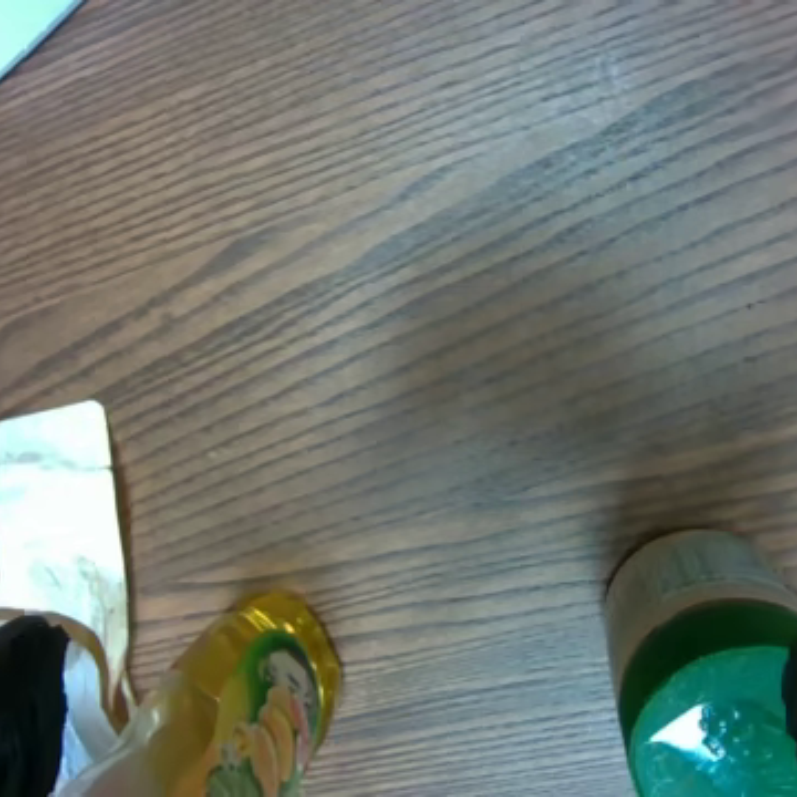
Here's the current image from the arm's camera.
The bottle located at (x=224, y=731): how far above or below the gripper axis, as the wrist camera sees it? 4.3 in down
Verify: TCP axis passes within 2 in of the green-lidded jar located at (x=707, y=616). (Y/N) N
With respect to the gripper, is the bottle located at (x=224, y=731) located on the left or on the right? left
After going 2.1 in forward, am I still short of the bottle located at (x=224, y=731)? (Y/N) Y
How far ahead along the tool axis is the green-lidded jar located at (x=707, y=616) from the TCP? about 3.1 in
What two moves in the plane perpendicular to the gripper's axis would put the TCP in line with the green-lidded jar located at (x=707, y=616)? 2.8 in right, 2.5 in down
